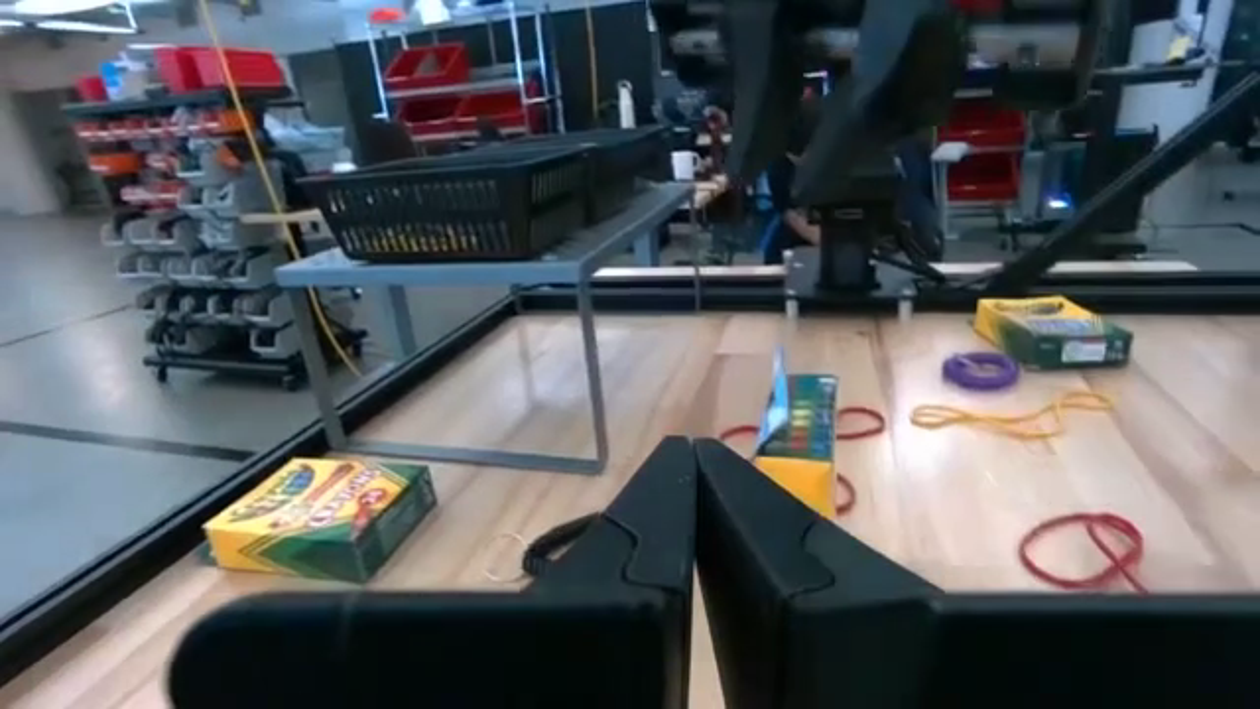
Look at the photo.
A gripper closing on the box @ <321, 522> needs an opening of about 10.5 centimetres.
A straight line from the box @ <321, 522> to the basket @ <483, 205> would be 18.7 centimetres long.
